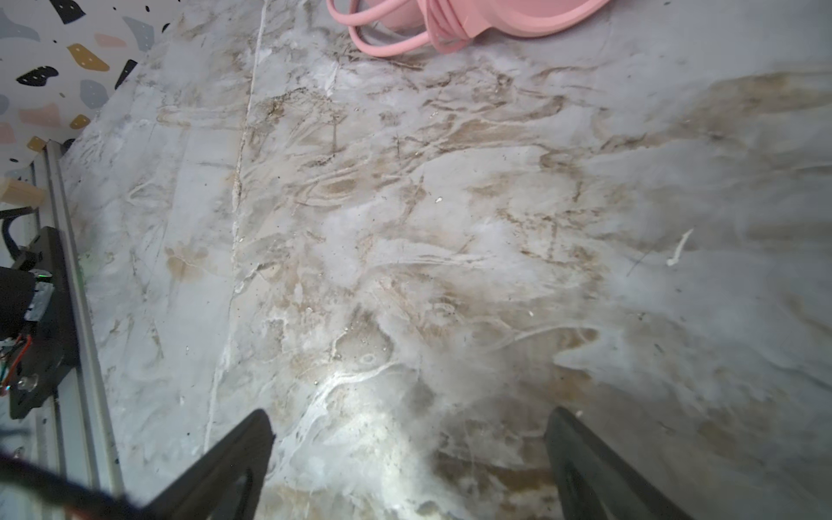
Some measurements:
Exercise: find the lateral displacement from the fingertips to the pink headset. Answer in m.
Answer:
0.028 meters to the right
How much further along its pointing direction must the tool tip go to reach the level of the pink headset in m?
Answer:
Approximately 0.141 meters
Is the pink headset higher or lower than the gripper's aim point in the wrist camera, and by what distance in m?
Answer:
0.125 meters up
